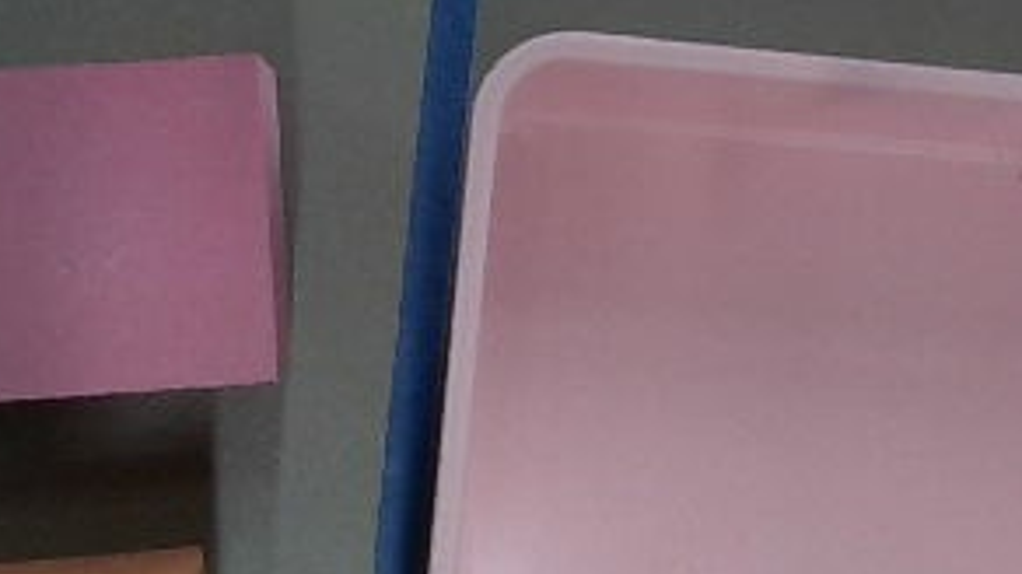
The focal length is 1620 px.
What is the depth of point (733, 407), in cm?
35.4
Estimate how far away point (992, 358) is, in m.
0.36
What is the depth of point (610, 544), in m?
0.35
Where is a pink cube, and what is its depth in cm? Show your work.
Position in the image: (110, 215)
Edges: (98, 63), (117, 388)
Span in pixels = √((117 - 98)² + (388 - 63)²) = 326 px
Real span ≈ 5.8 cm
Depth = focal length · real span / span in pixels = 1620 · 5.8 / 326 = 28.8 cm
